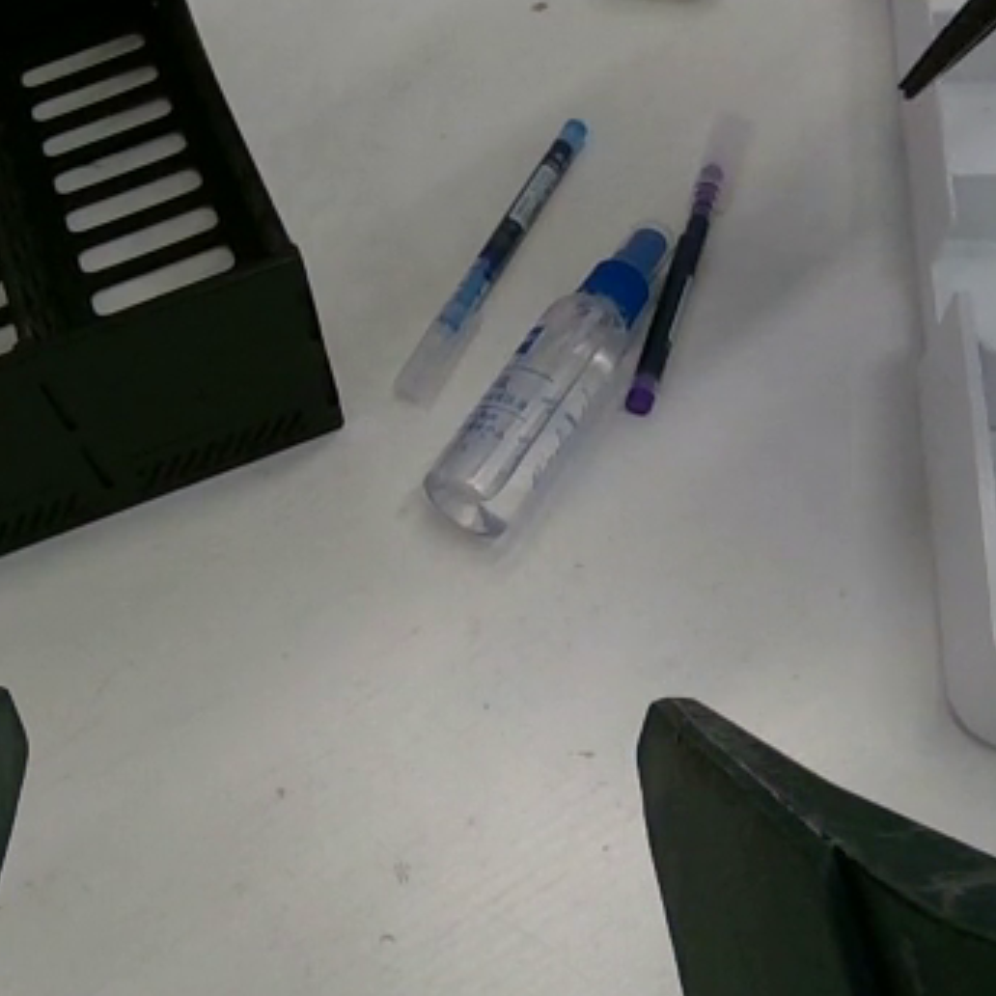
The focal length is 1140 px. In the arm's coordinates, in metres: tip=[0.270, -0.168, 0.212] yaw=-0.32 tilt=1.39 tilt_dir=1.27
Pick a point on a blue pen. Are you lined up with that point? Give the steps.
Blue pen: pixel (435, 357)
Spot straight below the gripper: (430, 984)
Gap right in the image ≈ 0.009 m
Gap up in the image ≈ 0.212 m
Image right, in the arm's axes = (cos(yaw), sin(yaw)) = (cos(-0.32), sin(-0.32)) = (0.949, -0.315)
Image up, in the arm's axes = (-sin(yaw), cos(yaw)) = (0.315, 0.949)
Move = gap right × image right + gap up × image up = 0.009 × (0.949, -0.315) + 0.212 × (0.315, 0.949) = (0.075, 0.198) m
New position = tip + move = (0.270, -0.168) + (0.075, 0.198) = (0.345, 0.030) m
Length of the move = √(0.075² + 0.198²) = 0.212 m
Lined up (within 0.02 m)? 0.212 ≥ 0.02, so no
